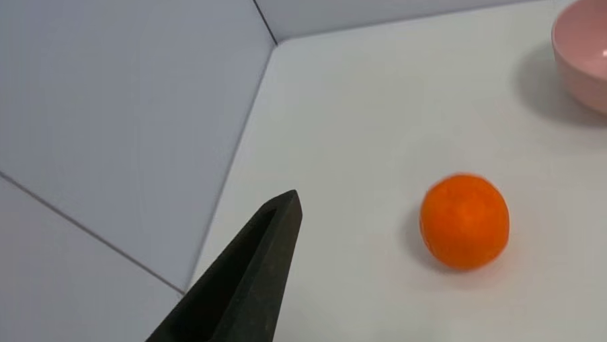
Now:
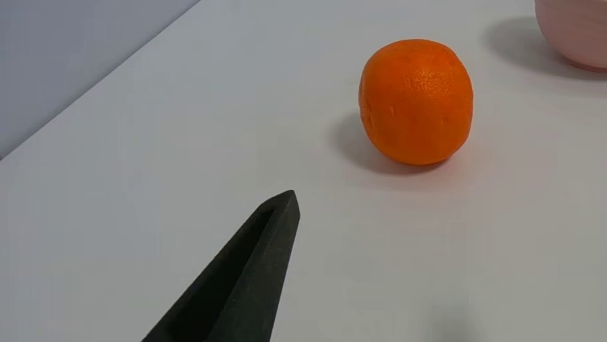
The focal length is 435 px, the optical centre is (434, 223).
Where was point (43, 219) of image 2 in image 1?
out of view
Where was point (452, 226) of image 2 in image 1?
[503, 318]
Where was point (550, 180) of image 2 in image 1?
[578, 260]
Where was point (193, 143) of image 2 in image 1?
[300, 257]
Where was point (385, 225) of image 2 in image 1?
[454, 324]
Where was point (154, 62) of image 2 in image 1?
[246, 169]
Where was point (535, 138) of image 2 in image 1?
[564, 212]
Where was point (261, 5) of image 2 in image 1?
[310, 73]
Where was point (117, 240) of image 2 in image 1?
out of view
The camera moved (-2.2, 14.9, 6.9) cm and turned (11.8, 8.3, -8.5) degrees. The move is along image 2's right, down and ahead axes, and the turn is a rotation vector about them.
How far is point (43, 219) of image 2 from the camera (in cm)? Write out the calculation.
In image 1: out of view, so can't triangulate
Depth ≈ 25.3 cm
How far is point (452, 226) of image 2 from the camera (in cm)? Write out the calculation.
In image 1: (503, 318)
Lens distortion: small
With the camera's turn undone = (503, 318) rotated by (-11.8, -8.3, 8.5) degrees = (419, 421)
Shift in y = 421 - 226 = 195 px
Pixels from centre = 421 - 223 = 198 px
Depth = (focal length × move down - pixels from centre × move ahead) / shift = (435 × 14.9 - 198 × 6.9) / 195 = (6481.5 - 1366.2) / 195 = 5115.3 / 195 = 26.2 cm
